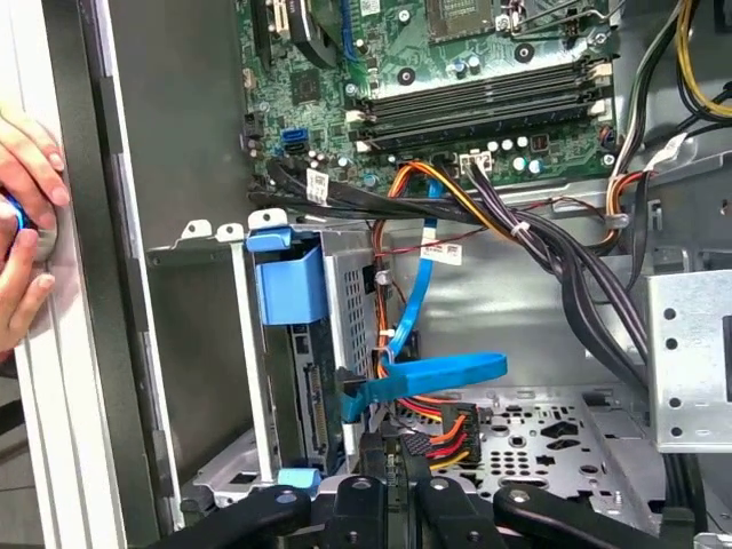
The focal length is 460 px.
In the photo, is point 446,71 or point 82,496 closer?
point 446,71

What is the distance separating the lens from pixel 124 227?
194 mm

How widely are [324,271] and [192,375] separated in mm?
109

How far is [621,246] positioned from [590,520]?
8.31 inches

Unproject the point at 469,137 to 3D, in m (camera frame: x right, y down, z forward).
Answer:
(0.069, -0.091, 0.292)

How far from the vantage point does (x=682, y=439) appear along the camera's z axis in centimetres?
15.3

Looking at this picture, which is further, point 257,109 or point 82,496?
point 82,496

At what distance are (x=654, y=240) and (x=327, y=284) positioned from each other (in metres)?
0.163

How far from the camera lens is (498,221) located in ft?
0.813

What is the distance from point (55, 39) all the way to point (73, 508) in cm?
45.3

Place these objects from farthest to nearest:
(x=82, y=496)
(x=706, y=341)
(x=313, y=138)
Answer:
(x=82, y=496)
(x=313, y=138)
(x=706, y=341)

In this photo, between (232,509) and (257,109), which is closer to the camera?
(232,509)

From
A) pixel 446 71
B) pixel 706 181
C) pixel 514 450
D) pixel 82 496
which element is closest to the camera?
pixel 706 181

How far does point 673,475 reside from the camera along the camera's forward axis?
17.4 centimetres

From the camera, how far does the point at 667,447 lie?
154mm

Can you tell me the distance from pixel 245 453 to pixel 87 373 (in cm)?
27.2

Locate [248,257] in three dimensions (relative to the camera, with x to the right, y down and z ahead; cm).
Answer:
(-5.0, -1.0, 20.0)

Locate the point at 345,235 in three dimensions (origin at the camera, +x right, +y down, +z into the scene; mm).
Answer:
(-9, -22, 229)

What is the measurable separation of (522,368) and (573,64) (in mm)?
201

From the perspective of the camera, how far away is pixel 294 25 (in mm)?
253

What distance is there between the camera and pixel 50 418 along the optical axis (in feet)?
1.466

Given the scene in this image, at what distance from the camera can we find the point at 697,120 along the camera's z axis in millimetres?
273

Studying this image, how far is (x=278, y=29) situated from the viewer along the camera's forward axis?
12.30 inches
